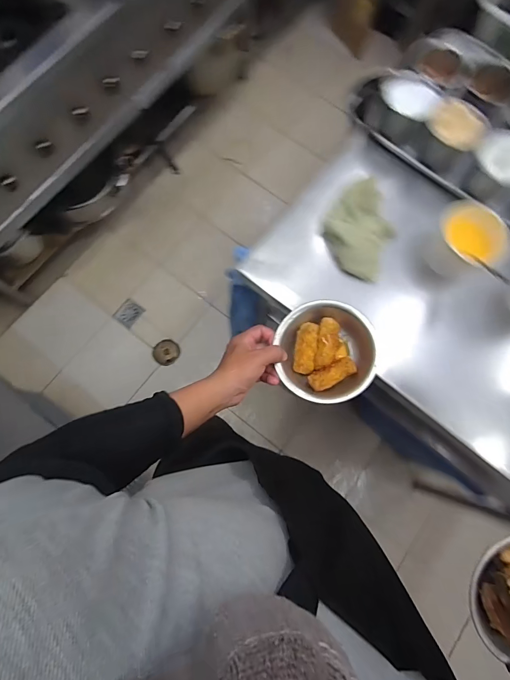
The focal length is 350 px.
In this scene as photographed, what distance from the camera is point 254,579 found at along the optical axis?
0.178 meters

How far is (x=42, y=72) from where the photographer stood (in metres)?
0.867

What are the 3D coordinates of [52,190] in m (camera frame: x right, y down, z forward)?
(-0.664, -0.491, 1.162)

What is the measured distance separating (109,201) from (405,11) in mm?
1720

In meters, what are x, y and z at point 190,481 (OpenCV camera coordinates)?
(-0.066, 0.146, 0.364)

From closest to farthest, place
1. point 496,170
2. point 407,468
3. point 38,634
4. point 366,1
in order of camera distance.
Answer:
point 38,634
point 496,170
point 407,468
point 366,1

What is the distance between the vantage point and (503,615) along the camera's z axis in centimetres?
41.1

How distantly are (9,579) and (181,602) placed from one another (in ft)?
0.214

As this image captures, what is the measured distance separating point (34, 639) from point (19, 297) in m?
1.587

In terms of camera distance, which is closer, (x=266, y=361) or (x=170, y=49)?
(x=266, y=361)

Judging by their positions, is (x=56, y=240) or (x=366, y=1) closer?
(x=56, y=240)

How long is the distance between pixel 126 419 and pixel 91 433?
44 mm

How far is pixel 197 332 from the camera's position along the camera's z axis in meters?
1.510

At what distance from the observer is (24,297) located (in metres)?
1.428

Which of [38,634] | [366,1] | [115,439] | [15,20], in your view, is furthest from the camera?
[366,1]

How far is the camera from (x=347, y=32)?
1.775 m

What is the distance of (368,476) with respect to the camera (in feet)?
4.584

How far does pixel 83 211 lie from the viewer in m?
1.345

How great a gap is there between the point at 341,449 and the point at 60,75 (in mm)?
1505

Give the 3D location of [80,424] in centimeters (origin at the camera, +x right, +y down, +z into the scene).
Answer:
(-17.6, 8.5, 35.6)

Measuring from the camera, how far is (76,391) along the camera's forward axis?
4.475 feet

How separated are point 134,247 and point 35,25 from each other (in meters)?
0.767
